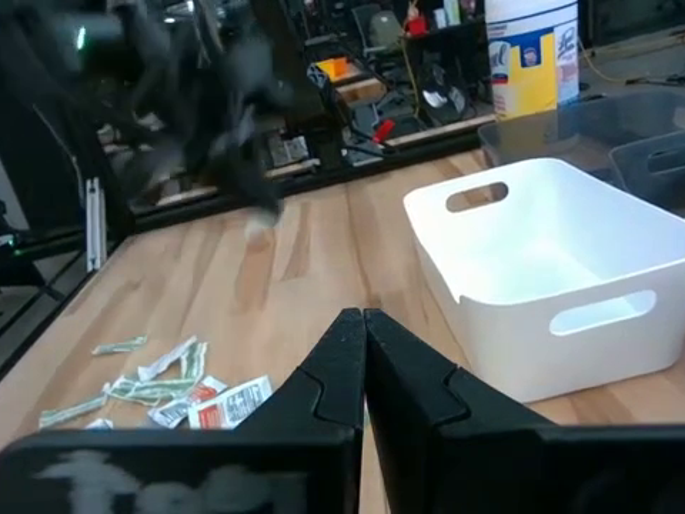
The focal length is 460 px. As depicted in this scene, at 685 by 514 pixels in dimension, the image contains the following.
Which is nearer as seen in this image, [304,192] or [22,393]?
[22,393]

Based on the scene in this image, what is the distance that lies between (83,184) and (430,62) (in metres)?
3.306

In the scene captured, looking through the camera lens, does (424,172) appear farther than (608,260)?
Yes

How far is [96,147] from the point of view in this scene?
0.694 m

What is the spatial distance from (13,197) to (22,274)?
0.838 metres

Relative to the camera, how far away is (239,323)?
0.444 meters

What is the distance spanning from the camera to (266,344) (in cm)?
40.3

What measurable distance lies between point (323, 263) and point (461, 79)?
3419mm

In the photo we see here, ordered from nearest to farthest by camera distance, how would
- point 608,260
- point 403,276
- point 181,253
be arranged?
1. point 608,260
2. point 403,276
3. point 181,253

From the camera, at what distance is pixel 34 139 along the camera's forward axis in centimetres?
319.4

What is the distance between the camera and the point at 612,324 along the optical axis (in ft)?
0.842

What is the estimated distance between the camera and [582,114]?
1.736 ft

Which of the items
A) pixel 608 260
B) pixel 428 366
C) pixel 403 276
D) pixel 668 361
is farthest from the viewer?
pixel 403 276

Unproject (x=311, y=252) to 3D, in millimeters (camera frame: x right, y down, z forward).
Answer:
(-37, -6, 546)

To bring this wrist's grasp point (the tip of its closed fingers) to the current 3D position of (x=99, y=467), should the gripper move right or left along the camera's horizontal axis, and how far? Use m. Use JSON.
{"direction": "left", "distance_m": 0.025}

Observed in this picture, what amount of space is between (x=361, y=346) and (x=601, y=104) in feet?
1.828

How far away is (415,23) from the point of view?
11.366 ft

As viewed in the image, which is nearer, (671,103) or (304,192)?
(671,103)

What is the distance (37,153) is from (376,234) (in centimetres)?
357.0

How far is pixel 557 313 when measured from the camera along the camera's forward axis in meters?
0.246

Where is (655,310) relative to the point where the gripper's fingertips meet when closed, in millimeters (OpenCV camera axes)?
(163, 11, 146)

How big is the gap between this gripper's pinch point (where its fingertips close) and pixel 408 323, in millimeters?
280

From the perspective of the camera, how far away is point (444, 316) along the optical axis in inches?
14.99

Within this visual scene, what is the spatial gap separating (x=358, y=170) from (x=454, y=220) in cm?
33.5

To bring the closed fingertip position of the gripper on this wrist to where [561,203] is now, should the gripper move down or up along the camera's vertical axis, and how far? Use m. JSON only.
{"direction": "up", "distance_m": 0.064}

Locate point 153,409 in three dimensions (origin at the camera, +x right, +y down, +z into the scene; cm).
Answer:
(-14.7, 11.8, 35.5)

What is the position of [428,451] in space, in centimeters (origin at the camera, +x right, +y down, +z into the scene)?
(1.1, 2.6, 6.1)
